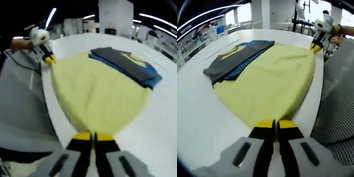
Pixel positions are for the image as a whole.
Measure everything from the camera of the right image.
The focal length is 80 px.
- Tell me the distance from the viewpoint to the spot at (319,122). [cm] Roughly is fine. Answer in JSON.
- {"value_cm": 11}
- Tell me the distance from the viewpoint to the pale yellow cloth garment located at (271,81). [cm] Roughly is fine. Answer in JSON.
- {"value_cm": 19}
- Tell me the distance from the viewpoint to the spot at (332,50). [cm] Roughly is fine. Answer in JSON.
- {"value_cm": 105}
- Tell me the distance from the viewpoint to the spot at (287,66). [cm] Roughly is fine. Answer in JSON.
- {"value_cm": 22}
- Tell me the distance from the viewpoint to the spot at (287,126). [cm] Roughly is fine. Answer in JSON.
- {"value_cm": 9}
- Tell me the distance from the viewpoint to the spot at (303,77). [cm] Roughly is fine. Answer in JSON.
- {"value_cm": 18}
